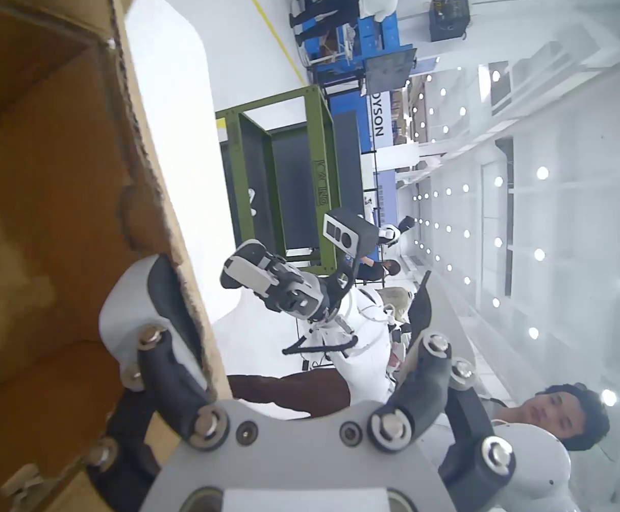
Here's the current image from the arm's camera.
Prompt: If I'm looking through this camera, how far away is the surface at x=413, y=239, in feet? No need to be exact. Digits only.
Response: 21

Prompt: Which is further off, the surface at x=490, y=263 or the surface at x=169, y=154?
Response: surface at x=490, y=263

Prompt: In terms of distance from the camera, does the surface at x=343, y=138 exceed the surface at x=460, y=47? Answer yes or no.
Response: no

Prompt: What's the camera depth reading for the surface at x=389, y=83, in feet? No need to be exact. Digits only.
Response: 15

Prompt: How far away from the viewer does the surface at x=443, y=102 sit, in feet? No need to be exact. Digits only.
Response: 19

Prompt: How far is it from the surface at x=490, y=263 over to the surface at x=443, y=102, in feet? No need to be exact. Digits only.
Response: 13

Prompt: Let me check the distance from the surface at x=460, y=47 to the surface at x=413, y=239. Measure in feet. No need to be exact. Digits only.
Response: 13

